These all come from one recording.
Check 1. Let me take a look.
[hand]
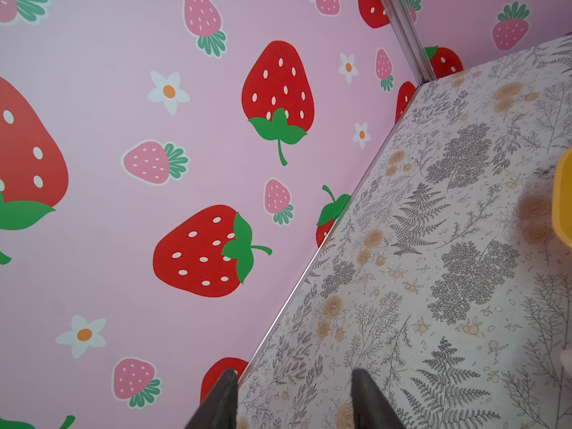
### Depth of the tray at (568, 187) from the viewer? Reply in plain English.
Somewhere near 29.3 centimeters.

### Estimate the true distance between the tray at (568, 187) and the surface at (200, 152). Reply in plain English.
Estimated: 52.7 centimeters.

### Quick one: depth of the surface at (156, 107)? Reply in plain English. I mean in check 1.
46.0 centimeters or so.

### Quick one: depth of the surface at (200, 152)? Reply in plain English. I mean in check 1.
The camera is 49.8 centimeters from the surface at (200, 152).

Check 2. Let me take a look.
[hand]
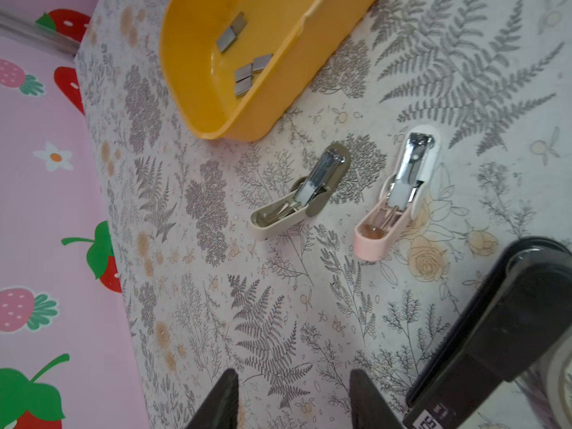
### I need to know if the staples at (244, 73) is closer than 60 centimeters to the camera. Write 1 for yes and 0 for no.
1

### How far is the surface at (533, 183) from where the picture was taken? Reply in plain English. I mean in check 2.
I'd say 16.8 centimeters.

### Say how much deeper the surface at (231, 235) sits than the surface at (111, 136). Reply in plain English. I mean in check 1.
The gap is 10.4 centimeters.

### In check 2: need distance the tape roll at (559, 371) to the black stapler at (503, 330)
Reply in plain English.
5.2 centimeters or so.

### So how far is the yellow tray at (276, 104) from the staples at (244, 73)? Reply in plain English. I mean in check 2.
Around 8.1 centimeters, point to point.

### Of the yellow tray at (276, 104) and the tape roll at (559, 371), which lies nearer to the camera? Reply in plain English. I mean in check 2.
That would be the tape roll.

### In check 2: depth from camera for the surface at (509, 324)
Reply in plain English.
It's roughly 12.8 centimeters from the lens.

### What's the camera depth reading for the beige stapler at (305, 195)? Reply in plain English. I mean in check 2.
The beige stapler at (305, 195) sits about 24.6 centimeters away.

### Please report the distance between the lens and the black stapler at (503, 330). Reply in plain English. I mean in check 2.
About 13.0 centimeters.

